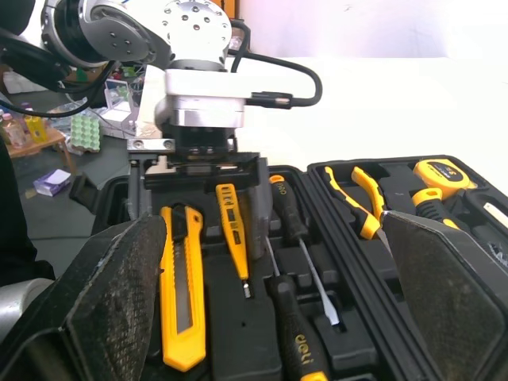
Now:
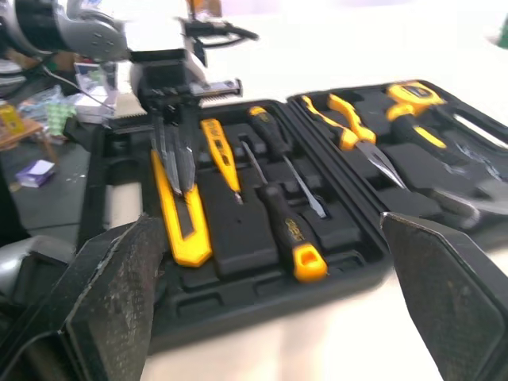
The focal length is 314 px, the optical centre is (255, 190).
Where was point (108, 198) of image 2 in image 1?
hidden
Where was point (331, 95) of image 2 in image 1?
[355, 167]
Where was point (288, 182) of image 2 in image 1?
[302, 276]
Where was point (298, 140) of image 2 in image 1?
[316, 220]
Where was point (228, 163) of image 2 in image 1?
[238, 241]
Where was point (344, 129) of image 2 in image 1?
[366, 213]
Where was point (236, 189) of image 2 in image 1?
[244, 276]
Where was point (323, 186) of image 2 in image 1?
[339, 282]
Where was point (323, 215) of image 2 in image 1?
[336, 323]
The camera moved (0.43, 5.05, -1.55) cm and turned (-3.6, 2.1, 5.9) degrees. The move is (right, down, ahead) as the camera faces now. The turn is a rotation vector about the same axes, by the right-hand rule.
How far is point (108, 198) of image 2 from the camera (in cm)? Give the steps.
Match in image 1: hidden, so can't triangulate
Estimated depth ≈ 23.8 cm
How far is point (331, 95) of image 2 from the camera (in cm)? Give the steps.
Match in image 1: (355, 167)
Lens distortion: small
With the camera's turn undone = (355, 167) rotated by (3.6, -2.1, -5.9) degrees = (339, 138)
Shift in y = 138 − 95 = 43 px
Pixels from centre = 138 − 190 = -52 px
Depth = (focal length × move down − pixels from centre × move ahead) / shift = (314 × 5.05 − (-52) × (-1.55)) / 43 = (1585.7 − 80.6) / 43 = 1505.1 / 43 = 35.0 cm
